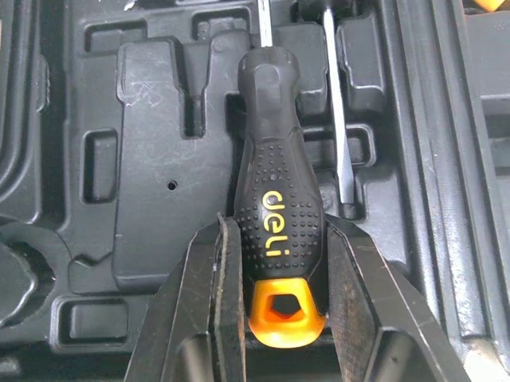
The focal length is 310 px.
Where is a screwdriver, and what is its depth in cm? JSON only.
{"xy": [279, 211], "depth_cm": 8.2}
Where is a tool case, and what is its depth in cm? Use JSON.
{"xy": [126, 200], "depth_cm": 11.1}
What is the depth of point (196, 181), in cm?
11.2
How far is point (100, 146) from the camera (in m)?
0.129
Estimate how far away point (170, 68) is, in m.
0.120
